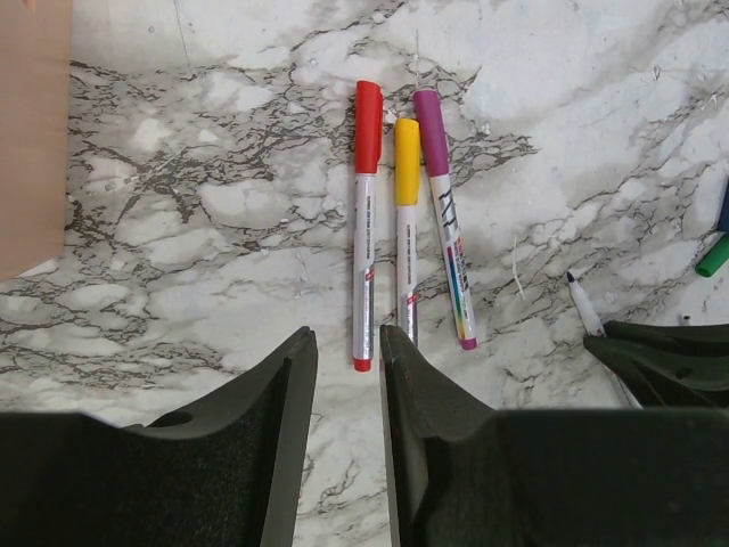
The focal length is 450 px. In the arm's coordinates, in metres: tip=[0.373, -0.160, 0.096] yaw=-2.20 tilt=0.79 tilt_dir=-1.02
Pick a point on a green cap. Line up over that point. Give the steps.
Green cap: at (707, 264)
Going straight down, the gripper lands at: (296, 294)
Error right in the picture ≈ 0.295 m
Error up in the picture ≈ 0.001 m
Picture right, in the arm's axes = (cos(yaw), sin(yaw)) = (cos(-2.20), sin(-2.20)) = (-0.589, -0.808)
Picture up, in the arm's axes = (-sin(yaw), cos(yaw)) = (0.808, -0.589)
Move = error right * picture right + error up * picture up = 0.295 * (-0.589, -0.808) + 0.001 * (0.808, -0.589) = (-0.173, -0.239) m
Target = tip + move = (0.373, -0.160) + (-0.173, -0.239) = (0.200, -0.399) m
Length of the move = sqrt((-0.173)^2 + (-0.239)^2) = 0.295 m
Lined up to begin with (within 0.02 m)? 0.295 >= 0.02, so no
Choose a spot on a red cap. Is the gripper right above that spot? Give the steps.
Red cap: at (368, 107)
Going straight down, the gripper lands at: (296, 294)
Error right in the picture ≈ 0.033 m
Error up in the picture ≈ 0.089 m
Picture right, in the arm's axes = (cos(yaw), sin(yaw)) = (cos(-2.20), sin(-2.20)) = (-0.589, -0.808)
Picture up, in the arm's axes = (-sin(yaw), cos(yaw)) = (0.808, -0.589)
Move = error right * picture right + error up * picture up = 0.033 * (-0.589, -0.808) + 0.089 * (0.808, -0.589) = (0.052, -0.079) m
Target = tip + move = (0.373, -0.160) + (0.052, -0.079) = (0.425, -0.239) m
Length of the move = sqrt(0.052^2 + (-0.079)^2) = 0.095 m
Lined up (within 0.02 m)? 0.095 >= 0.02, so no
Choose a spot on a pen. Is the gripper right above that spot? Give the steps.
Pen: at (426, 97)
Going straight down, the gripper lands at: (296, 294)
Error right in the picture ≈ 0.064 m
Error up in the picture ≈ 0.096 m
Picture right, in the arm's axes = (cos(yaw), sin(yaw)) = (cos(-2.20), sin(-2.20)) = (-0.589, -0.808)
Picture up, in the arm's axes = (-sin(yaw), cos(yaw)) = (0.808, -0.589)
Move = error right * picture right + error up * picture up = 0.064 * (-0.589, -0.808) + 0.096 * (0.808, -0.589) = (0.040, -0.108) m
Target = tip + move = (0.373, -0.160) + (0.040, -0.108) = (0.413, -0.268) m
Length of the move = sqrt(0.040^2 + (-0.108)^2) = 0.115 m
Lined up (within 0.02 m)? 0.115 >= 0.02, so no
